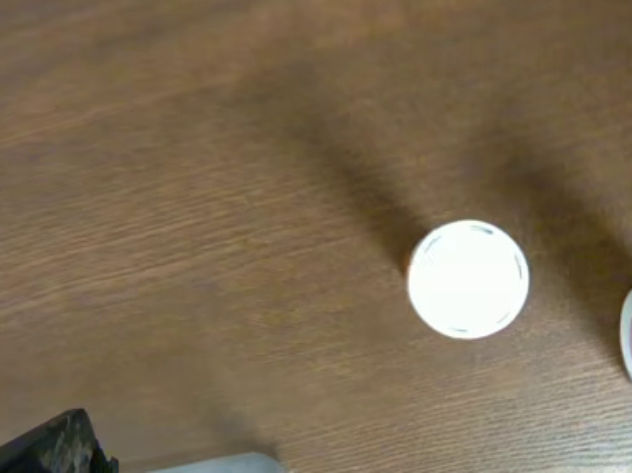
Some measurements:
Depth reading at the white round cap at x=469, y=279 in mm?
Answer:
Roughly 152 mm from the viewpoint.
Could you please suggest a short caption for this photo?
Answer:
White round caps on a wooden surface
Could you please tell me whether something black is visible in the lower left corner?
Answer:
Yes, there is.
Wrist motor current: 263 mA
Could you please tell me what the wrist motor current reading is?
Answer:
263 mA
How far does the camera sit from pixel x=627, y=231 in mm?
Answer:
Estimated at 275 mm.
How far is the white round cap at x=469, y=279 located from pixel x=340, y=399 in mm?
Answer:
163 mm or so.
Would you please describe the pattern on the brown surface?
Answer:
It has a streaky wood grain with lighter and darker brown lines.
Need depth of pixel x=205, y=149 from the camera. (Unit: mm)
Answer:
About 305 mm.
